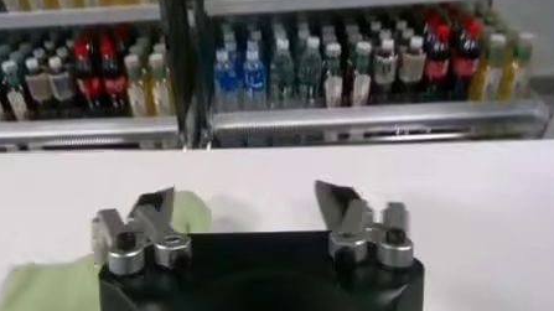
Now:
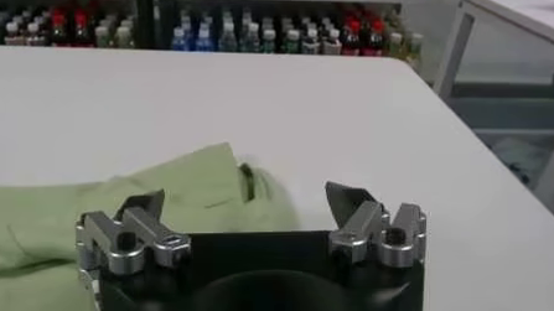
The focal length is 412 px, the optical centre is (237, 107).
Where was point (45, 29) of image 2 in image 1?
[69, 62]
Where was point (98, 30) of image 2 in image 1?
[127, 60]
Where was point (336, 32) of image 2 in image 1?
[419, 41]
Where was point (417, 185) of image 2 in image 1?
out of view
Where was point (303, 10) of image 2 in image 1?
[371, 12]
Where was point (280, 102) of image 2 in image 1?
[431, 284]
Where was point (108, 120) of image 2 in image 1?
out of view
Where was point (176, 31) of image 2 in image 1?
[219, 54]
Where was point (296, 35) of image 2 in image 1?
[367, 48]
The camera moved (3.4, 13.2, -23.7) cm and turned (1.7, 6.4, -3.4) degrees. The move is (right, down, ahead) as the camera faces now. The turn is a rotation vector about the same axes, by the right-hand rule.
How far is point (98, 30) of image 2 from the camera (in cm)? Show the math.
In image 1: (127, 60)
Lens distortion: small
Without the rotation = (127, 60) rotated by (-1.7, -6.4, 3.4) degrees = (79, 63)
Shift in y = 63 − 30 = 33 px
Pixels from centre = 63 − 107 = -44 px
Depth = (focal length × move down − pixels from centre × move ahead) ÷ shift = (412 × 13.2 − (-44) × (-23.7)) ÷ 33 = (5438.4 − 1042.8) ÷ 33 = 4395.6 ÷ 33 = 133.2 cm
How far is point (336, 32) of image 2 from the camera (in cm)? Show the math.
In image 1: (419, 41)
Lens distortion: small
Without the rotation = (419, 41) rotated by (-1.7, -6.4, 3.4) degrees = (369, 65)
Shift in x = 369 − 336 = 33 px
Pixels from centre = 369 − 237 = 132 px
Depth = (focal length × move right − pixels from centre × move ahead) ÷ shift = (412 × 3.4 − 132 × (-23.7)) ÷ 33 = (1400.8 − (-3128.4)) ÷ 33 = 4529.2 ÷ 33 = 137.2 cm
